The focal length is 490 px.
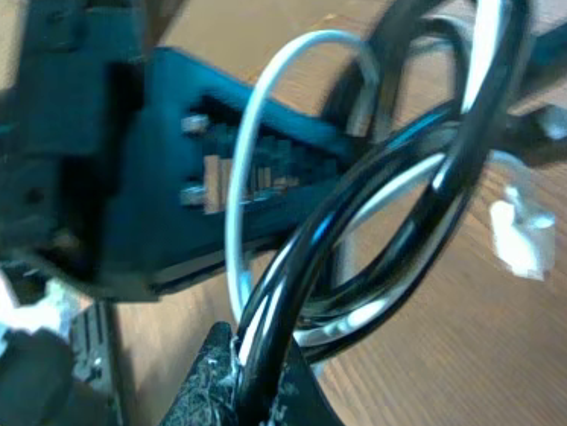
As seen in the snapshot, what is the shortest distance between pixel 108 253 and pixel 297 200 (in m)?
0.054

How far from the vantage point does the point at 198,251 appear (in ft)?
0.412

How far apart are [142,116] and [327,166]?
57 millimetres

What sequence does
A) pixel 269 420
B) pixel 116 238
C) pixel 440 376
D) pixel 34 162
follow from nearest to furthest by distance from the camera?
1. pixel 269 420
2. pixel 34 162
3. pixel 116 238
4. pixel 440 376

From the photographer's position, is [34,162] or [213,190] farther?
[213,190]

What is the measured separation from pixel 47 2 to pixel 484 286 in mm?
407

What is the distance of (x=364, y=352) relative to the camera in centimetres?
44.5

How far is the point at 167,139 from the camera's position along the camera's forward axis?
0.424 ft

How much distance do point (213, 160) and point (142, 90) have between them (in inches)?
1.09

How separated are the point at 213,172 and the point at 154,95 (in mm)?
27

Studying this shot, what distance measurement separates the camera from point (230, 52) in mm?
943

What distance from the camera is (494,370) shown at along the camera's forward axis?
38.4 centimetres

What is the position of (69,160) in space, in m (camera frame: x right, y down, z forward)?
(-0.046, -0.011, 0.101)

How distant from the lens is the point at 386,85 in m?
0.152

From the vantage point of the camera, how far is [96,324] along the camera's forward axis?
632mm

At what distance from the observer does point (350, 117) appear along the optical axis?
15.7cm

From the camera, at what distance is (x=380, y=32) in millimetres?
145

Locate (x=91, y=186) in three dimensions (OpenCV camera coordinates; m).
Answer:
(-0.045, -0.006, 0.111)

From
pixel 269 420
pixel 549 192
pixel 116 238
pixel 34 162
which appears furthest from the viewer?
pixel 549 192

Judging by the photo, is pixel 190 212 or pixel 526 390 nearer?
pixel 190 212

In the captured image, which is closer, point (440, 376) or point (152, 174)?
point (152, 174)

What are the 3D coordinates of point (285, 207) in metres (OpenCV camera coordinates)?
(0.000, -0.002, 0.140)

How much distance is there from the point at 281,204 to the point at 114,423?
0.442 m
